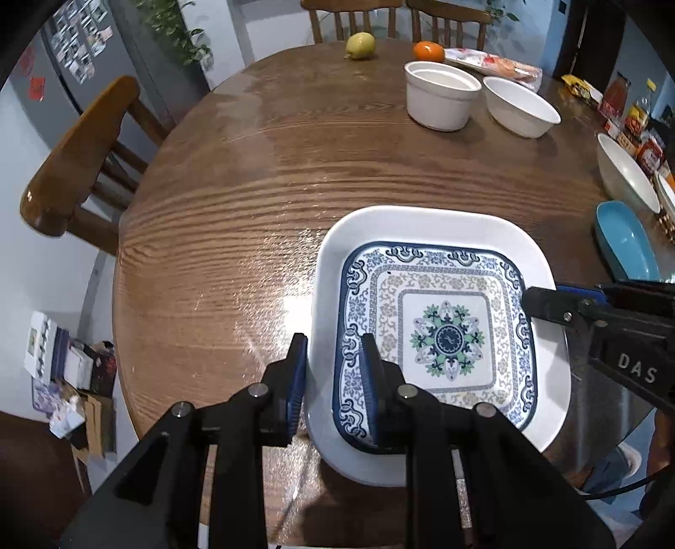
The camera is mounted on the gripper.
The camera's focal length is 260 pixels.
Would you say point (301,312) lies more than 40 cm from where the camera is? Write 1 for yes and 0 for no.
0
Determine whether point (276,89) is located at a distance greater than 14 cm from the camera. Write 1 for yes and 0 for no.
1
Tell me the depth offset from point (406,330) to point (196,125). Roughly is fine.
approximately 17 cm
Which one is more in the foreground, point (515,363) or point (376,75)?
point (515,363)
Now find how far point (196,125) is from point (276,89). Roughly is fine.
approximately 14 cm
